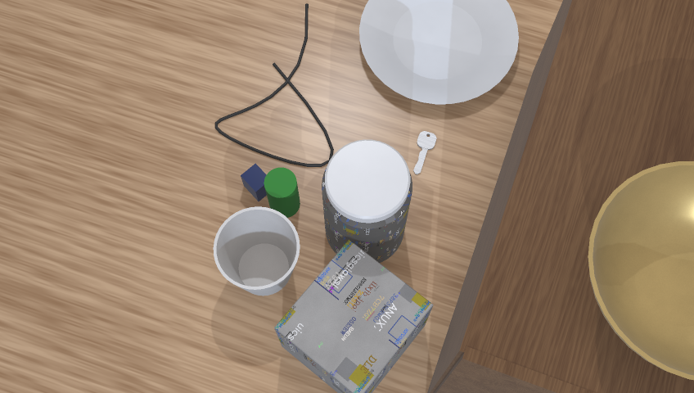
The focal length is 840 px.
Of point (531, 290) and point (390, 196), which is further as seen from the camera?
point (390, 196)

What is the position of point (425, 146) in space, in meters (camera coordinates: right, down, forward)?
(0.088, -0.056, 0.938)

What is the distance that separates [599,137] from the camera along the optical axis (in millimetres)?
638

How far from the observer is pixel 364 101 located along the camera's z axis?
0.960 meters

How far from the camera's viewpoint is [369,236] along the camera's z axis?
0.791 meters

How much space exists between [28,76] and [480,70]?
52.3cm

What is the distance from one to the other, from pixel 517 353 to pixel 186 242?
17.21 inches

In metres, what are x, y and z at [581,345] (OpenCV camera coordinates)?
(0.163, 0.104, 0.583)

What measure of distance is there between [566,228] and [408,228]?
0.309 meters

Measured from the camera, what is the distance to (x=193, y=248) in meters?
0.900

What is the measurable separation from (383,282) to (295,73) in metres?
0.307

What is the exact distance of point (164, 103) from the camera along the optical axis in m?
0.960

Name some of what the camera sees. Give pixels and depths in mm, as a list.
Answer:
- box (353, 322): 773 mm
- plate (439, 47): 980 mm

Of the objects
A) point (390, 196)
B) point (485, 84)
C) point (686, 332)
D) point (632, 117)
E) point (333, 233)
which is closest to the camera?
point (686, 332)

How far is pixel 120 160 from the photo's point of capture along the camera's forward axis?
0.936 metres

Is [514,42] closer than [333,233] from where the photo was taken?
No

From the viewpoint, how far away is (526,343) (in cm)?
58.4

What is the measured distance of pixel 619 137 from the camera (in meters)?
0.638
